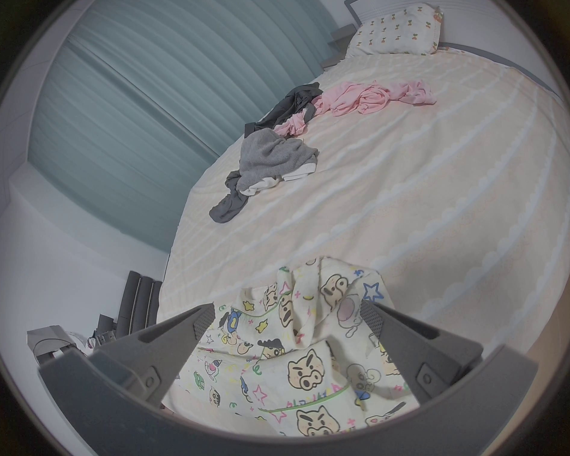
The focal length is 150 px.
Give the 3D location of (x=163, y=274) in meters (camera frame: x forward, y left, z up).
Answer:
(1.785, 1.719, -0.663)

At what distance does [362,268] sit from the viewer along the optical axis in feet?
0.595

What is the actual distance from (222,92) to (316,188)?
138.5cm

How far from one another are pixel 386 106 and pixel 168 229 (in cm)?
235.5

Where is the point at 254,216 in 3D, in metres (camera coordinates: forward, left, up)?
(0.388, 0.078, 0.029)

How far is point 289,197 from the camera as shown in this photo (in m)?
0.339

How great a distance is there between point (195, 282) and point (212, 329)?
18.9 cm

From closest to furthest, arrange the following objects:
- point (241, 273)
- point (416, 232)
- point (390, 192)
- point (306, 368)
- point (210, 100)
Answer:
point (306, 368)
point (416, 232)
point (390, 192)
point (241, 273)
point (210, 100)

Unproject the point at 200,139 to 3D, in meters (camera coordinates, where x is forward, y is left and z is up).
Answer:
(1.192, 0.769, 0.811)

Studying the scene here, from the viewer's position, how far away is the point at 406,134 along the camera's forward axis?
0.221 m

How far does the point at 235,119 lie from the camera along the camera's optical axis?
117.3 cm

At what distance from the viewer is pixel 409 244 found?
15.8 cm

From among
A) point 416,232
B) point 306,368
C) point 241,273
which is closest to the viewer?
point 306,368

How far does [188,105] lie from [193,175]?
68.0cm

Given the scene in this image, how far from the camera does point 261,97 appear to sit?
3.595 feet

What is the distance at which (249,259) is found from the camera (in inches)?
12.74

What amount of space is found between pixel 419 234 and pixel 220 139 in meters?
1.573

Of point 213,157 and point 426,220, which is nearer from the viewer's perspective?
point 426,220

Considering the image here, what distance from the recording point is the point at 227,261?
368mm

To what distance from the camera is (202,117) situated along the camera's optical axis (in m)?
1.072

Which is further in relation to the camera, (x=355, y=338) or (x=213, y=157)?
(x=213, y=157)

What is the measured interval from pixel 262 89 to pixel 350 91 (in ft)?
3.692

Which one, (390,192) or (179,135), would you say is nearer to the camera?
(390,192)
